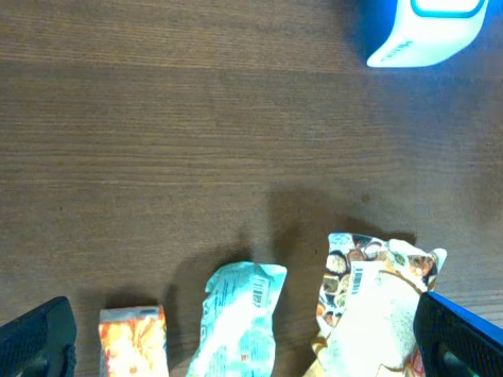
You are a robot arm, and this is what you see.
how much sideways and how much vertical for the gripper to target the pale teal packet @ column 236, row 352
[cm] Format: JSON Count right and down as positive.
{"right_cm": -0.9, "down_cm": 17.5}
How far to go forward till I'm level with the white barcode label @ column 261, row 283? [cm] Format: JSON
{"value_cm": 15.6}
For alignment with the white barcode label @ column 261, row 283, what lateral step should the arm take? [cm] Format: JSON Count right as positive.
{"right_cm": 1.2}
